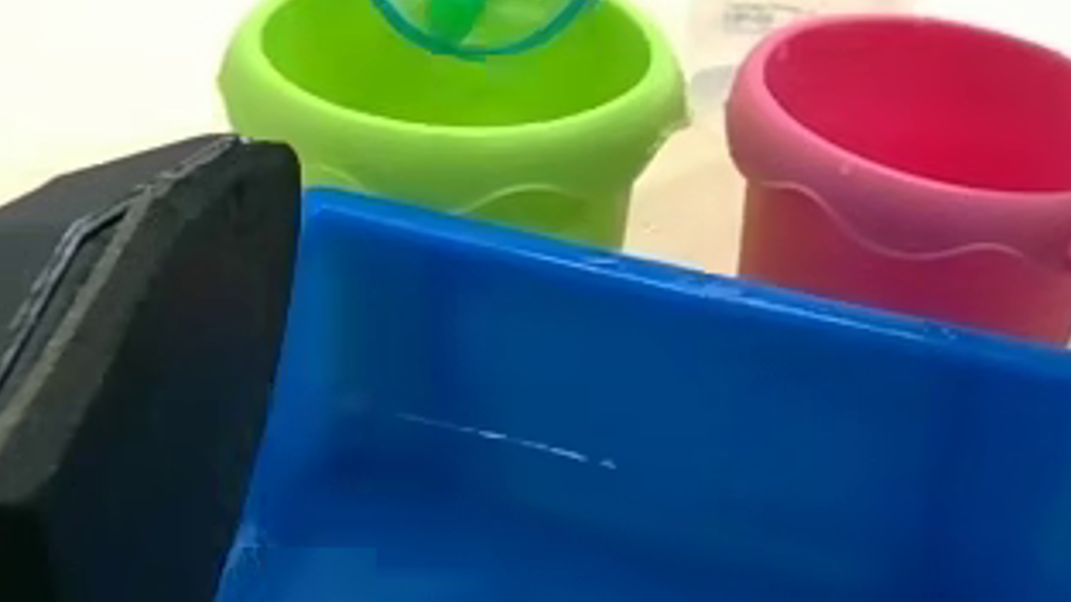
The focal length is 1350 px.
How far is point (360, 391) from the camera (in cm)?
30.1
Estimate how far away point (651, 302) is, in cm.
27.9
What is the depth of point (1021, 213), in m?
0.30
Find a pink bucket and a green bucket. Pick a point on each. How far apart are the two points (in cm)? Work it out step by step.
Pink bucket: at (898, 186), depth ≈ 30.4 cm
Green bucket: at (535, 141), depth ≈ 30.3 cm
Offset across the image ≈ 8.2 cm
Depth offset = 30.4 − 30.3 = 0.1 cm
Total distance = √(offset across the image² + depth offset²) = √(8.2² + 0.1²) = 8.2 cm
